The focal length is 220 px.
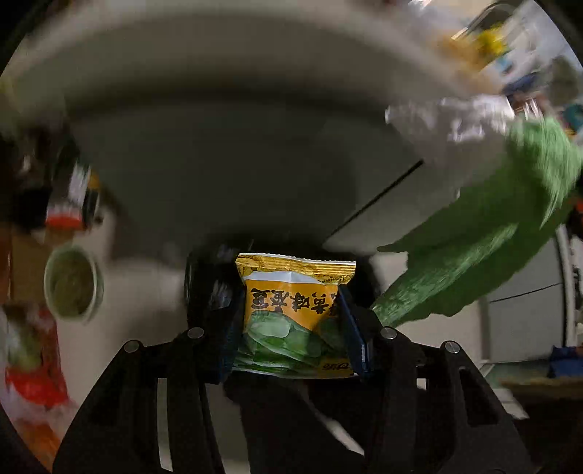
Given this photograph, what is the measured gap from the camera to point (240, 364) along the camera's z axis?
0.086 meters

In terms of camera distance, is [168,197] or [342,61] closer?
[342,61]

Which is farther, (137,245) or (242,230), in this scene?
(137,245)

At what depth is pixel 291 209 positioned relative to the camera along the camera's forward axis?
0.335m

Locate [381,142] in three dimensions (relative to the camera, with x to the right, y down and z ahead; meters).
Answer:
(0.081, -0.087, 0.181)

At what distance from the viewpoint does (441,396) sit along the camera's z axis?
1.76 inches

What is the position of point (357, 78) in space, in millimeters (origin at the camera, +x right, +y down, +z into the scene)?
(37, -91, 100)

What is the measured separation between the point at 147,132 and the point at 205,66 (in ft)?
0.262

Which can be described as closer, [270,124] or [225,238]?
[270,124]

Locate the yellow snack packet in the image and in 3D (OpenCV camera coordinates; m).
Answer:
(293, 313), at (0.000, 0.033, 0.094)

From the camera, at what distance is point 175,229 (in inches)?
13.28

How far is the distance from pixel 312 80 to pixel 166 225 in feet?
1.001

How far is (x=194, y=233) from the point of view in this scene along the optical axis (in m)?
0.372

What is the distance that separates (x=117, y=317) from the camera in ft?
1.934

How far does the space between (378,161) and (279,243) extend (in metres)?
0.257

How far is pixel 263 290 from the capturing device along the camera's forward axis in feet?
0.323

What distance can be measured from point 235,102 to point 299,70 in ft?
0.152

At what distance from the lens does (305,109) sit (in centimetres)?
13.5
